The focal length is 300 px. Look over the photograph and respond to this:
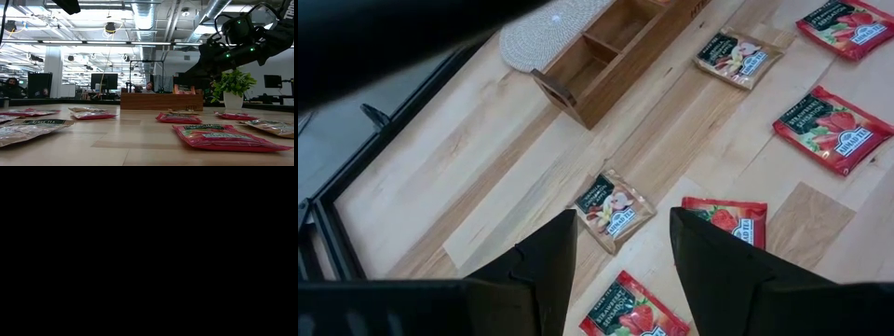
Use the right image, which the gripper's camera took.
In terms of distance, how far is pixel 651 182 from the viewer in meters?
0.32

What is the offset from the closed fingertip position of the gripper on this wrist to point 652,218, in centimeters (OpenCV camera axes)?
(4.4, 2.9, 19.3)

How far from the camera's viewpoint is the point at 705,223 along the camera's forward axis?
91 millimetres

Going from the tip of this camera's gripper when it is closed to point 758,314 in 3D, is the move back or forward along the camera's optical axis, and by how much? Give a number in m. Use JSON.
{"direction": "back", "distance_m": 0.052}

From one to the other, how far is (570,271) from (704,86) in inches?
12.11

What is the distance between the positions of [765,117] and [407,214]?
0.46m

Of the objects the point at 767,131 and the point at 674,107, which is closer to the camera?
the point at 767,131

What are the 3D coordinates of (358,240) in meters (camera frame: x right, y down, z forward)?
(-0.340, 0.098, 0.423)

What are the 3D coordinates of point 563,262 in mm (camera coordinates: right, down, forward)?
(-9, 25, 83)

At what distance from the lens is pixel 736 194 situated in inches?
11.27

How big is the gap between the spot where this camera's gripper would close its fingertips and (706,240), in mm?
37

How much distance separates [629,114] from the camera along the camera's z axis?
0.36 metres

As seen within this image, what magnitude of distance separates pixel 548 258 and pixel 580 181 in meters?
0.28

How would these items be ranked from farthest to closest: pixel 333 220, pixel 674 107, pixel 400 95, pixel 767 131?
pixel 400 95, pixel 333 220, pixel 674 107, pixel 767 131

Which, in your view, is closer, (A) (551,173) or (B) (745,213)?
(B) (745,213)

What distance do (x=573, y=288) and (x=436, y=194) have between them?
0.783ft

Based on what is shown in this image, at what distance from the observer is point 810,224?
0.26 metres

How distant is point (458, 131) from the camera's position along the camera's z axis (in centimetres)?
44.2

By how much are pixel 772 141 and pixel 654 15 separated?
202 mm

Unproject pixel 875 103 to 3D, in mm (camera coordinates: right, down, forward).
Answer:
(258, -63, 277)

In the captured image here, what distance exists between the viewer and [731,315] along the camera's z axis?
6.7 centimetres

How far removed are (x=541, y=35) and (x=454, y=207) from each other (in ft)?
0.91

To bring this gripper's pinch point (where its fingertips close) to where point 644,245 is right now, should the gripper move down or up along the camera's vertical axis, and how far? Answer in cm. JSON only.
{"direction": "down", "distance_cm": 5.4}

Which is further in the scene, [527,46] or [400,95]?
[400,95]

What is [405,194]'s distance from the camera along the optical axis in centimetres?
42.8

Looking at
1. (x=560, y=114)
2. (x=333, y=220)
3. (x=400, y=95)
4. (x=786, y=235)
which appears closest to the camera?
(x=786, y=235)

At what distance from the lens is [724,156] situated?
30.4cm
